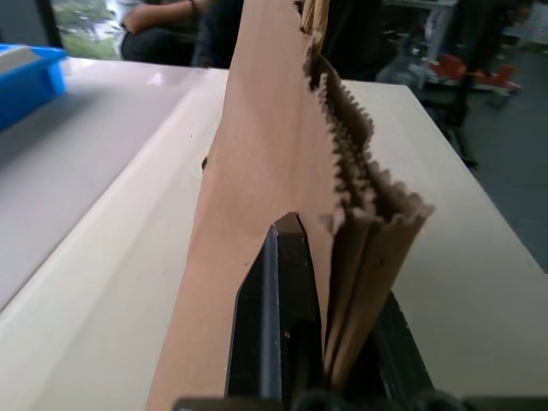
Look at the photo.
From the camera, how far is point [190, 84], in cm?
57.1 cm
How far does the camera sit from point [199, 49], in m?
0.874 m
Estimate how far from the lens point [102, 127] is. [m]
0.421 m
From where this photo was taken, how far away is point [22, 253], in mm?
246 mm
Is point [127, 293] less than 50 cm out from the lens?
yes
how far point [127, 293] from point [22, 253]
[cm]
9.4 cm
